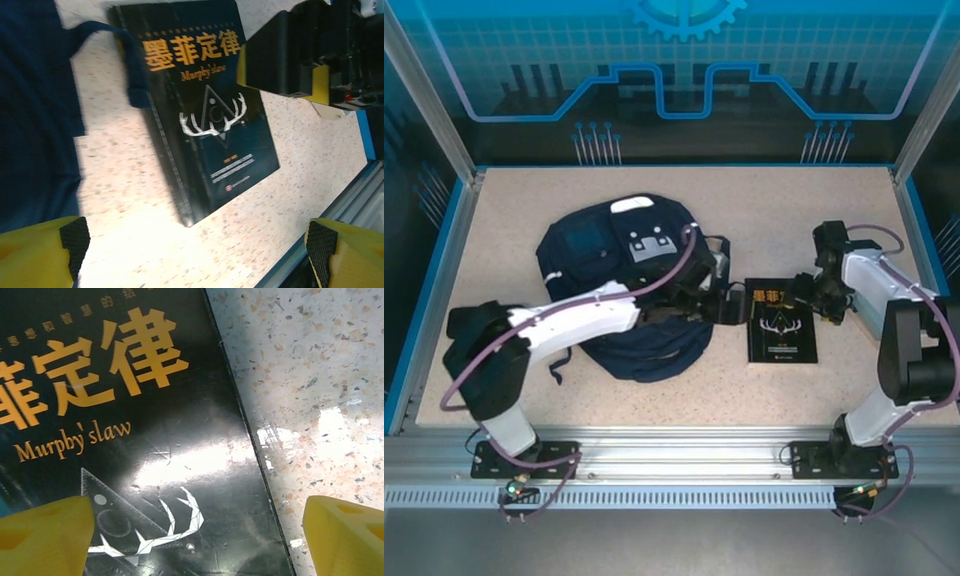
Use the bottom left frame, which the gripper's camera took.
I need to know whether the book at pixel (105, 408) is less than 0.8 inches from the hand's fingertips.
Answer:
No.
